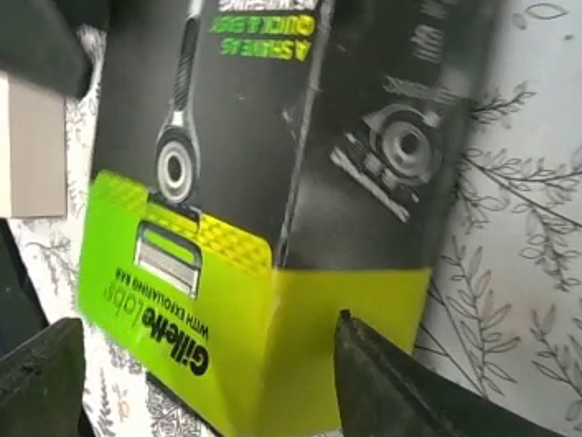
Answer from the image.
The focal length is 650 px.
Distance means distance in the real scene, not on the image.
<question>How far does point (35, 140) sit from point (75, 368)? Round it.</question>
<answer>Approximately 0.23 m.</answer>
<question>Estimate how far from the lens the box at (297, 127) is. Round it.</question>
<answer>Approximately 0.14 m.</answer>
